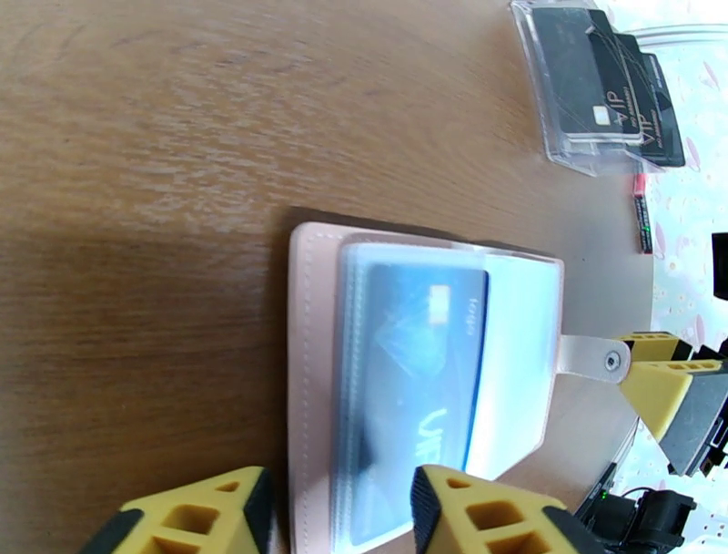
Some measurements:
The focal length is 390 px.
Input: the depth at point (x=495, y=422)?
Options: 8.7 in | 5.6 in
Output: 5.6 in
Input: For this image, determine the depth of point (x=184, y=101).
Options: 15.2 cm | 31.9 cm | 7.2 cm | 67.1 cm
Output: 7.2 cm
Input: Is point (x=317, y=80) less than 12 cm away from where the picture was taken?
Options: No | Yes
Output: Yes
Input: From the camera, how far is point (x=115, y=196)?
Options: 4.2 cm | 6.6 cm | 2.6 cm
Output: 6.6 cm
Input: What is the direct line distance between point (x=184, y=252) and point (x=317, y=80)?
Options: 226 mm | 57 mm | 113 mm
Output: 57 mm
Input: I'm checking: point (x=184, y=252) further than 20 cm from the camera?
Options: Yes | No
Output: No
